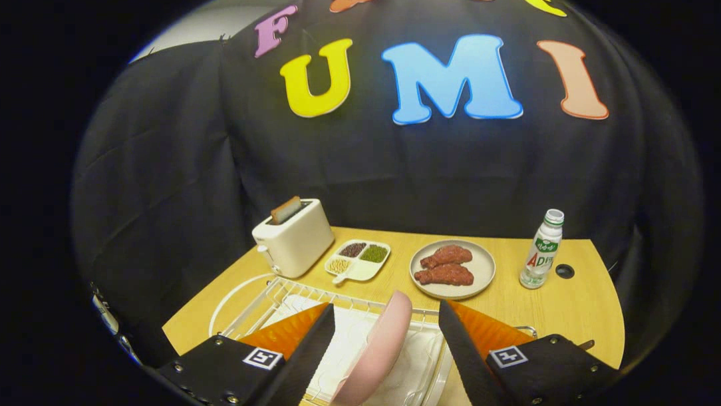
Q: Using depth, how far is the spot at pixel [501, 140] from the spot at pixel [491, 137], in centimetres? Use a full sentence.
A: A straight line from the spot at pixel [501, 140] to the spot at pixel [491, 137] would be 2.6cm long.
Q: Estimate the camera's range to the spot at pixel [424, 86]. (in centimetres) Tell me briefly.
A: The spot at pixel [424, 86] sits 49.6cm from the camera.
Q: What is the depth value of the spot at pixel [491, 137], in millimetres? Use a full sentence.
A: The camera is separated from the spot at pixel [491, 137] by 464mm.
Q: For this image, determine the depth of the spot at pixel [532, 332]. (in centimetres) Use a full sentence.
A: In this image, the depth of the spot at pixel [532, 332] is roughly 21.7cm.
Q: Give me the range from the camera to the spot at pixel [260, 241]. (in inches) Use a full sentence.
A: From the viewpoint of this photo, the spot at pixel [260, 241] is 20.4in away.
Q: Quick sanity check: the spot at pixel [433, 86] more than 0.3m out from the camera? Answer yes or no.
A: Yes.
